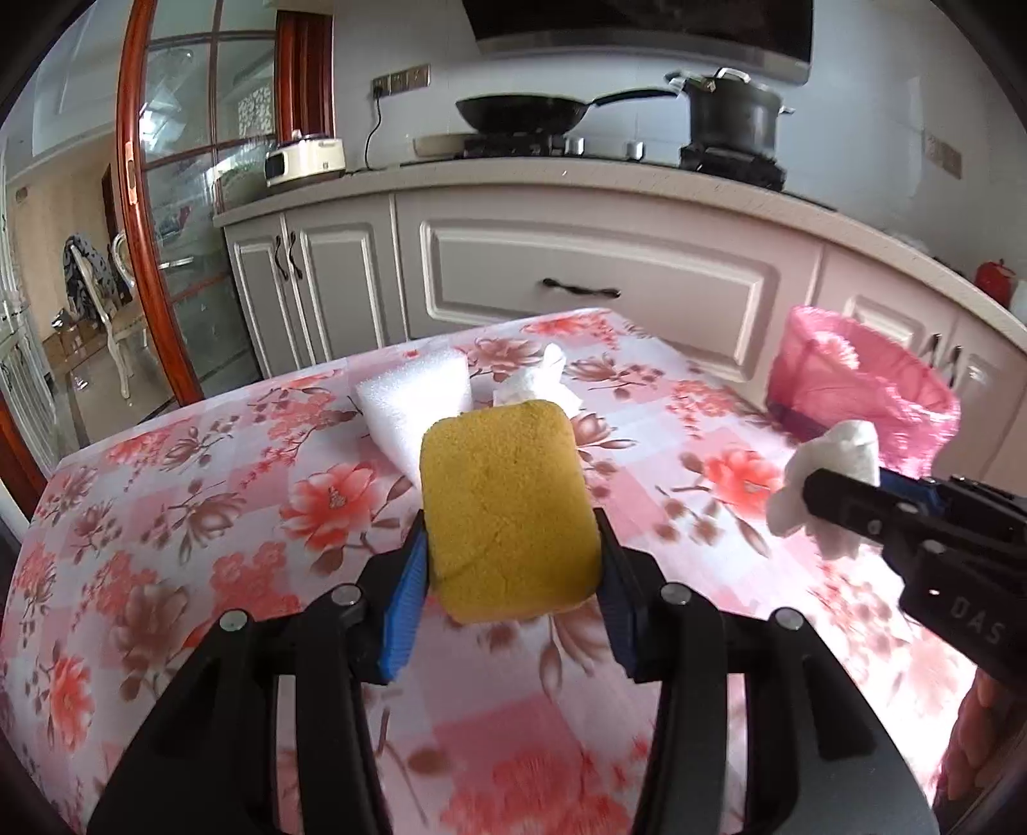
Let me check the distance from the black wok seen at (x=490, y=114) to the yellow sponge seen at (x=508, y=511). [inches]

33.7

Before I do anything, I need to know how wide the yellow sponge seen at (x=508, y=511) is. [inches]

1.8

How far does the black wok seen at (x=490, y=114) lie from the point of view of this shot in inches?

25.3

